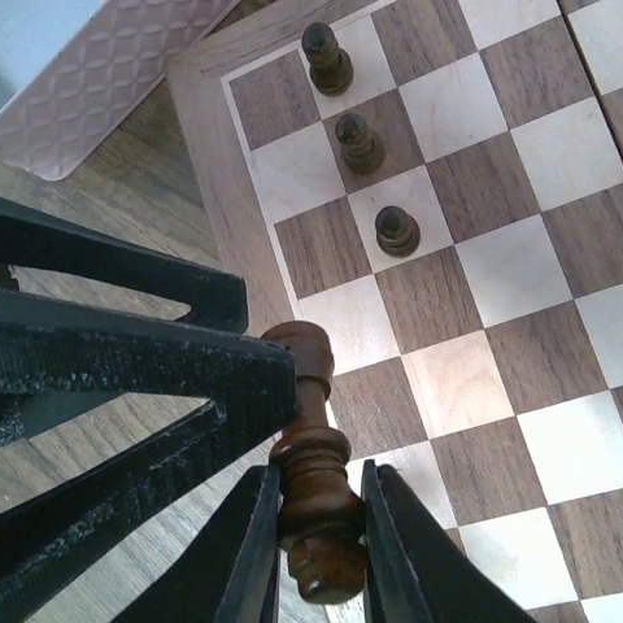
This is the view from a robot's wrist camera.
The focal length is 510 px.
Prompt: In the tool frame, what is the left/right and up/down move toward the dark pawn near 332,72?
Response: 0.4 centimetres to the right; 7.3 centimetres up.

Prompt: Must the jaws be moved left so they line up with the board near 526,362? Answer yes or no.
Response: No.

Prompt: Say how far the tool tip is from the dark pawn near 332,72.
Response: 14.4 centimetres.

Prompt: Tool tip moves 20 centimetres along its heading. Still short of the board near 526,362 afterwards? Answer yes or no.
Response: No.

